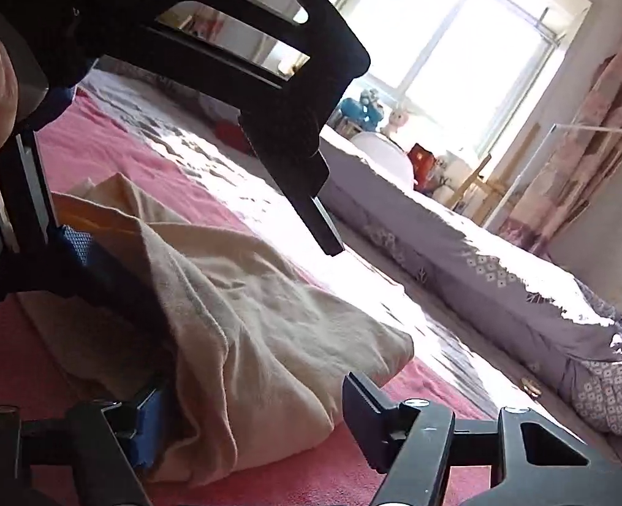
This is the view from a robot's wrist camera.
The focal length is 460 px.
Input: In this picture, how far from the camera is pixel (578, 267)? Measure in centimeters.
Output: That's 230.0cm.
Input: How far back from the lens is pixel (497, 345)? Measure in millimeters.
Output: The camera is 1057mm from pixel (497, 345).
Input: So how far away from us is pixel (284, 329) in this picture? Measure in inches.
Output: Roughly 10.8in.
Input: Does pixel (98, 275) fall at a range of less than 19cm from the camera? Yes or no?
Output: Yes
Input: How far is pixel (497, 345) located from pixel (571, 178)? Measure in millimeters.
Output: The distance is about 1524mm.
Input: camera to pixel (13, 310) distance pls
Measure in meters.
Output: Around 0.166m.
